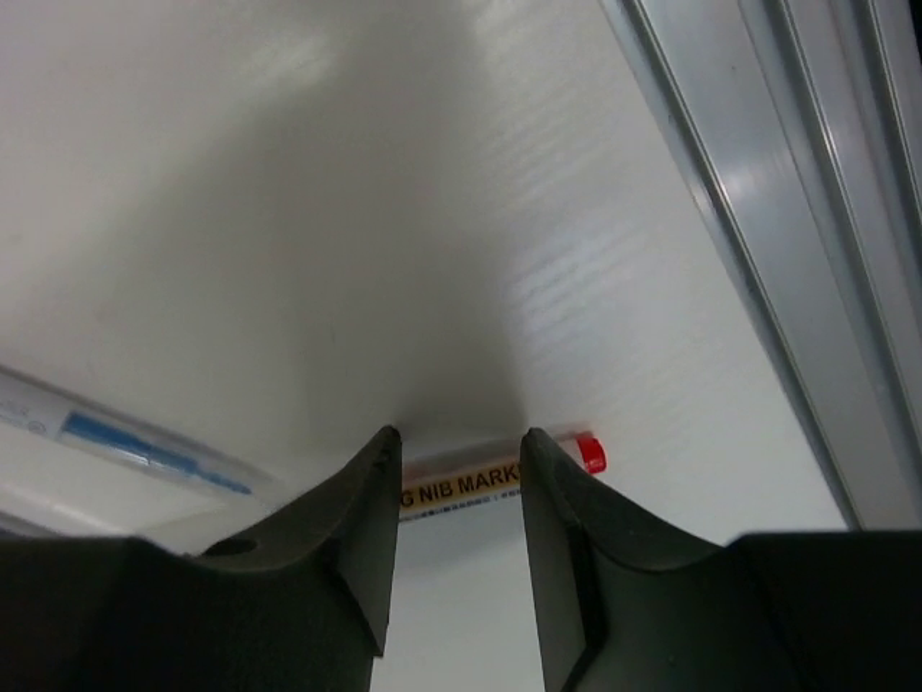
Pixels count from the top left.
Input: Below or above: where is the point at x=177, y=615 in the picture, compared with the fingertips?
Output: The point at x=177, y=615 appears below the fingertips in the picture.
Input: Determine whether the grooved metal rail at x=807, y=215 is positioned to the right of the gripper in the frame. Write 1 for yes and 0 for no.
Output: 1
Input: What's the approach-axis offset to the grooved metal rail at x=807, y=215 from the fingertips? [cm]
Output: That'd be 3.7 centimeters.
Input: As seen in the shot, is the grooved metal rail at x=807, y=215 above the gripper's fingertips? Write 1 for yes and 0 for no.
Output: 1.
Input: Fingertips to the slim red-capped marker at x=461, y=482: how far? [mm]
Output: The gap is 16 millimeters.
